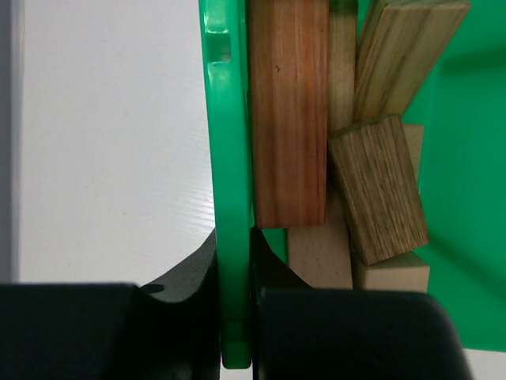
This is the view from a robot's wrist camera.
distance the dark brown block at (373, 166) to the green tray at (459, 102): 7 cm
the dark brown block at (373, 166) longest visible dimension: 6 cm
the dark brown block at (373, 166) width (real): 3 cm
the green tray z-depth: 15 cm
